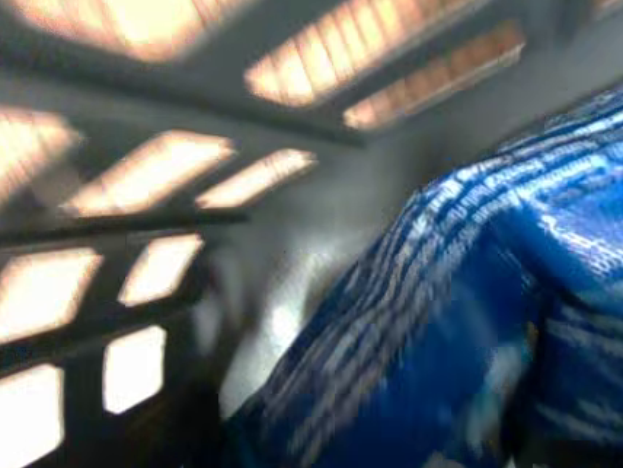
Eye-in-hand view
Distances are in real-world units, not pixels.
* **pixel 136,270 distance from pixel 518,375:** 69 mm.
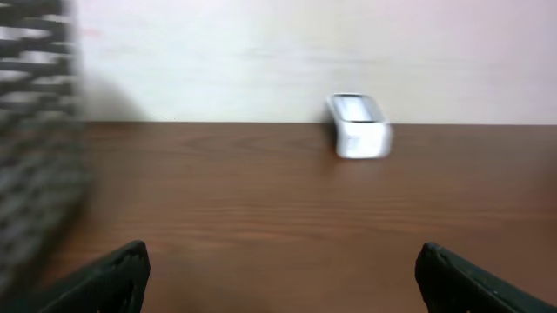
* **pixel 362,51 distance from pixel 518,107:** 506 mm.
